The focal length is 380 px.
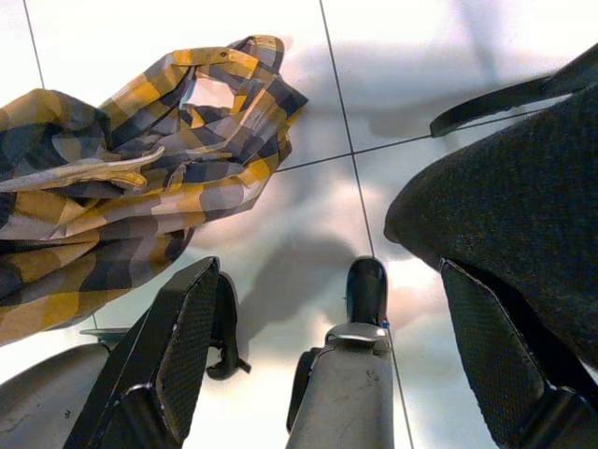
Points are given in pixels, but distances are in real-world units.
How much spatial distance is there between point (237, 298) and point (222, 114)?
0.337 m

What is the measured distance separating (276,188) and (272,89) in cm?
17.1

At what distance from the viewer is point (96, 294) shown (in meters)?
0.442

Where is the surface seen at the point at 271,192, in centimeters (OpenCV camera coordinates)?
(-5.0, -4.5, 68.3)

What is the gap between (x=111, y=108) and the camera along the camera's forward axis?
1.909ft

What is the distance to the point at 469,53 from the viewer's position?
2.049 ft

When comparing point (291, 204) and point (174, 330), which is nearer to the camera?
point (174, 330)

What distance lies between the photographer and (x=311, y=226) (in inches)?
26.43

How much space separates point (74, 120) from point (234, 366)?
0.468 metres

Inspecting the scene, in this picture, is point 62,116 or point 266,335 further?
point 266,335

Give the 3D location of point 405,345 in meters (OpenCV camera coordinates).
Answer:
(0.184, 0.220, 0.645)

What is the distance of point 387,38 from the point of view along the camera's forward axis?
0.646 metres

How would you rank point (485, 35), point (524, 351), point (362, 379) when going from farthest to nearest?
point (485, 35), point (362, 379), point (524, 351)

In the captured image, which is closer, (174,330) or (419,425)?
(174,330)

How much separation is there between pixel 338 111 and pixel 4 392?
1.880 feet

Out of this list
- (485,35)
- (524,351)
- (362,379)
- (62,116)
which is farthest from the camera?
(485,35)

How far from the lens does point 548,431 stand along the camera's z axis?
0.218 ft

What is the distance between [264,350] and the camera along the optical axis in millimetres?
688

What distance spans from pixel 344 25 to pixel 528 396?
693 millimetres

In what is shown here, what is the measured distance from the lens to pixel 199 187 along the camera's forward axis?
0.527 metres

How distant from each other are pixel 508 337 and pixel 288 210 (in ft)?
1.994

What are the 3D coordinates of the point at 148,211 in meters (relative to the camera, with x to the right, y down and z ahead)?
(-0.191, -0.007, 0.477)

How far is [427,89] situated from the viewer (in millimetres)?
637
